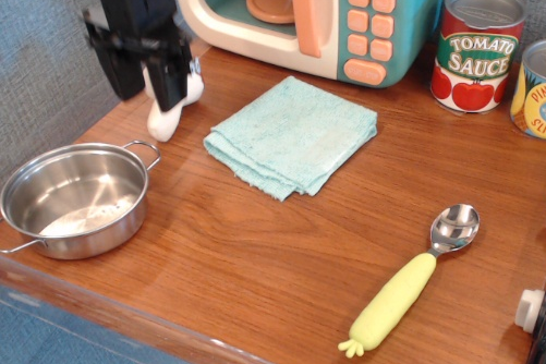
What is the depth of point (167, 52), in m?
0.474
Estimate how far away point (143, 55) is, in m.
0.490
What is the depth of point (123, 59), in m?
0.512
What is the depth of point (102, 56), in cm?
49.8
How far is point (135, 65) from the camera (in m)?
0.525
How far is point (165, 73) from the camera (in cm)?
47.6
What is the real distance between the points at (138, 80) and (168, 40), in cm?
8.3
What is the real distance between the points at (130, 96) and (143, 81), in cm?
1.8
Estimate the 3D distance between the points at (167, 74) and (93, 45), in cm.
7.0
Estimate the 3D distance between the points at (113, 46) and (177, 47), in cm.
5.8
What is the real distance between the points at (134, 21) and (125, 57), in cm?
4.6
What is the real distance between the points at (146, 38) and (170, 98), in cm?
4.6
